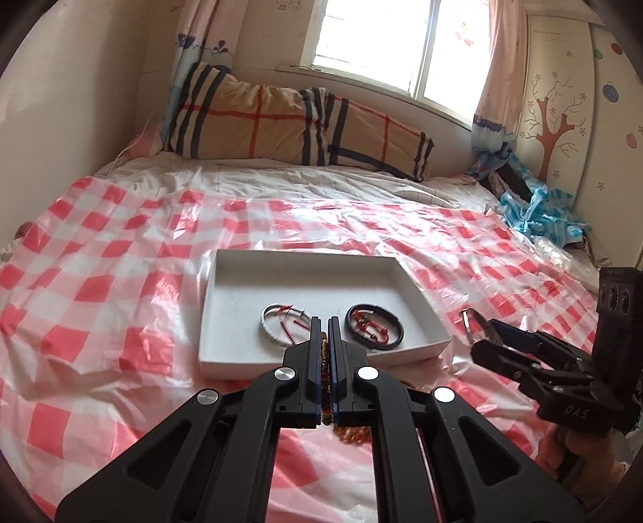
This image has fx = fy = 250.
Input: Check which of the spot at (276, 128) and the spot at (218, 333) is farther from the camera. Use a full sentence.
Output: Between the spot at (218, 333) and the spot at (276, 128), the one that lies farther from the camera is the spot at (276, 128).
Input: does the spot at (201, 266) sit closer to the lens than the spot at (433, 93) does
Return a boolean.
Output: True
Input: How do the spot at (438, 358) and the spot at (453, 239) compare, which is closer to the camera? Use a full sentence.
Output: Of the two, the spot at (438, 358) and the spot at (453, 239), the one nearest the camera is the spot at (438, 358).
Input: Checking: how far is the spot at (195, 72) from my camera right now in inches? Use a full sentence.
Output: The distance between the lens and the spot at (195, 72) is 25.3 inches.
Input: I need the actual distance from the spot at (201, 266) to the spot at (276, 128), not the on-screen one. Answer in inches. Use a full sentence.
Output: Between the spot at (201, 266) and the spot at (276, 128), the distance is 27.4 inches.
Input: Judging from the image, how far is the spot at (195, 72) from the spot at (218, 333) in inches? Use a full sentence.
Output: The Euclidean distance from the spot at (195, 72) to the spot at (218, 333) measures 37.6 inches.
